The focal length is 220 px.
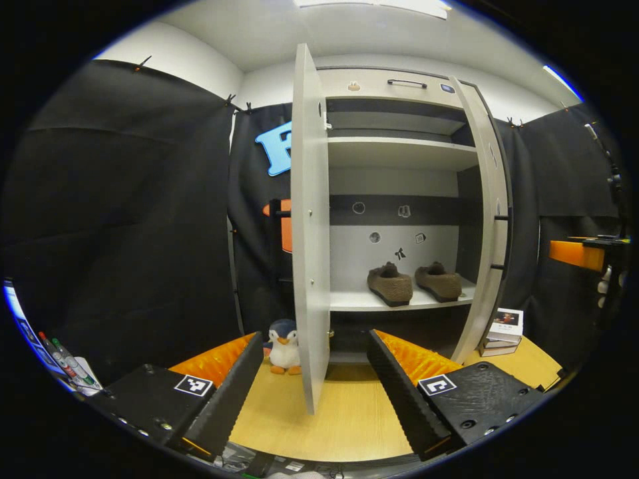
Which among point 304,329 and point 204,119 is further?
point 204,119

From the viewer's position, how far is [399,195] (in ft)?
2.381

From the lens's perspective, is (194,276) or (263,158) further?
(263,158)

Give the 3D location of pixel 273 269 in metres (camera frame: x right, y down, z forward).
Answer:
(-0.249, 0.180, 1.115)

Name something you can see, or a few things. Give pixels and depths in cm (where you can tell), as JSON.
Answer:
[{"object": "tall light-grey shoe cabinet", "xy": [393, 154], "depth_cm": 53.9}, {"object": "small penguin toy", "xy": [283, 336], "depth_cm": 63.2}, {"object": "pale wooden floor", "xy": [343, 426]}]

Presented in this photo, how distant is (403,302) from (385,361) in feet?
1.404

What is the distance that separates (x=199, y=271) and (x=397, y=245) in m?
0.870

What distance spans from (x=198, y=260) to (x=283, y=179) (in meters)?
0.622

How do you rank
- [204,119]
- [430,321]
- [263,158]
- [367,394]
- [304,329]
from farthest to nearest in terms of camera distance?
[263,158] > [204,119] > [430,321] > [367,394] > [304,329]

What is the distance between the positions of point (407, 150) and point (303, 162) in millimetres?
412

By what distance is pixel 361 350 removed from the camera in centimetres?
53.6

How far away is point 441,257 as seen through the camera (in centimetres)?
73.4

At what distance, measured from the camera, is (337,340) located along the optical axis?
59.5 centimetres

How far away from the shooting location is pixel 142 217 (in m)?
0.590

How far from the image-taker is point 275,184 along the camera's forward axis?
3.500 ft

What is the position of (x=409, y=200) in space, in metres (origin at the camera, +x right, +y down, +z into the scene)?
(0.329, -0.164, 0.724)

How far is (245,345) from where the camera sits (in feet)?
0.401

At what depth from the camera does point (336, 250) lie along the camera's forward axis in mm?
776
